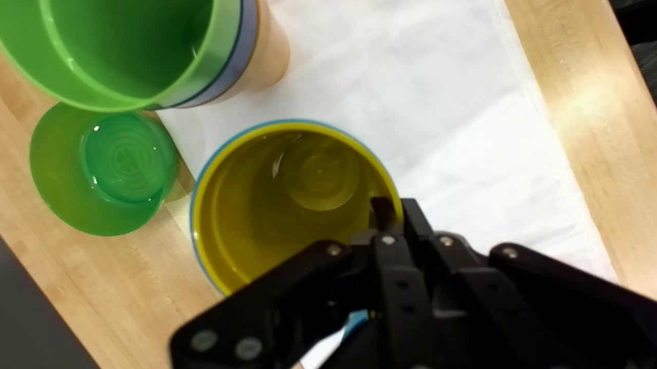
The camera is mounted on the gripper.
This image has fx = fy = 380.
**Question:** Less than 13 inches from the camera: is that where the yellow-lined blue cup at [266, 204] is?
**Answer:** Yep.

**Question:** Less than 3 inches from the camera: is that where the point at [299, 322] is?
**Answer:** Nope.

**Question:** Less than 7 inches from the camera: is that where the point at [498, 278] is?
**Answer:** Yep.

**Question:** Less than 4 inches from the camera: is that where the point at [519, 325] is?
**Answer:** Yep.

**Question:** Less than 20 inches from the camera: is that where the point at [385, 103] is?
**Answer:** Yep.

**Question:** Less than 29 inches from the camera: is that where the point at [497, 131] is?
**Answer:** Yep.

